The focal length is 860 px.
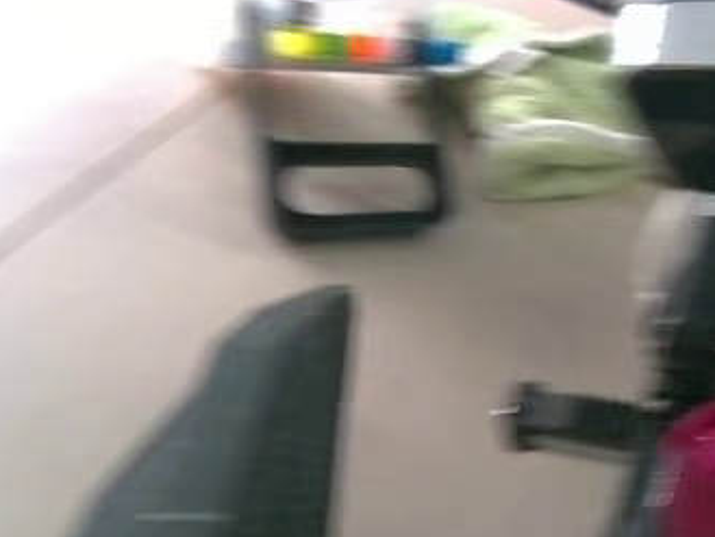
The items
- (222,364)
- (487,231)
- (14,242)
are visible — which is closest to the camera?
(222,364)

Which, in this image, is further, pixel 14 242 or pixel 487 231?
pixel 487 231

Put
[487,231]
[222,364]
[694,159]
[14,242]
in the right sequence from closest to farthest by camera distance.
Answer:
[222,364], [694,159], [14,242], [487,231]

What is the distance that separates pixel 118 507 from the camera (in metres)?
0.07

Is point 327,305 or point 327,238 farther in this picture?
point 327,238

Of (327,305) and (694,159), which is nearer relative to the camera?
(327,305)

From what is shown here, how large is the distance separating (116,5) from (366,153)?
20.6cm

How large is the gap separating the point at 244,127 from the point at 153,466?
33.0 centimetres

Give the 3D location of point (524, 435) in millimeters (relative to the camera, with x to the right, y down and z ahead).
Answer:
(33, 33, 167)

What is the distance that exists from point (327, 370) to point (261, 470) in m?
0.02

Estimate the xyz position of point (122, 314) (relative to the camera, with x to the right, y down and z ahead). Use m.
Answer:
(-0.072, 0.014, 0.279)

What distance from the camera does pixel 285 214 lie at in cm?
31.7

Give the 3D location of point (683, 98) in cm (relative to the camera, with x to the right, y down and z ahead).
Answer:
(4.4, -2.3, 11.3)

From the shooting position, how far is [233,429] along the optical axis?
7.1 cm

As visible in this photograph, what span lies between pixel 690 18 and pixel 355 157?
8.87 inches

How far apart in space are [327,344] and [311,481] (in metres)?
0.02

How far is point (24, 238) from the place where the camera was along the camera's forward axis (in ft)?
0.98

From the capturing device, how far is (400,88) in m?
0.43

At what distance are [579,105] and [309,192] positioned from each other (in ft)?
0.49

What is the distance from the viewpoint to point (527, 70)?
1.339 ft

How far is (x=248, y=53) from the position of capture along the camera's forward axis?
319 millimetres

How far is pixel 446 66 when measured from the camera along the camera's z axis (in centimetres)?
32.4

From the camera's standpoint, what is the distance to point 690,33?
4.20 inches
